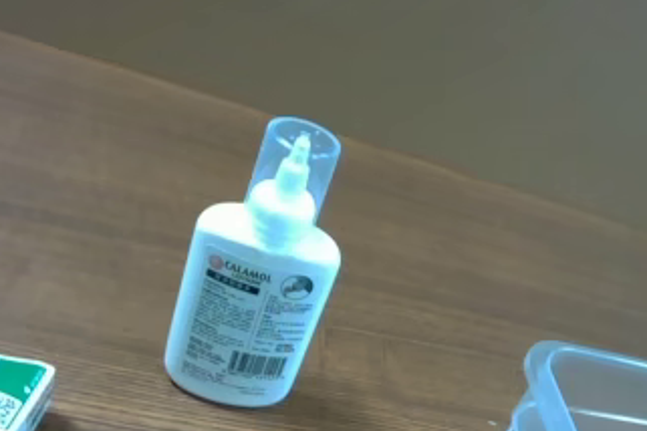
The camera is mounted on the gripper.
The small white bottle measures 6.0 centimeters across.
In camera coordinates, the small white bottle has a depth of 26.5 centimeters.
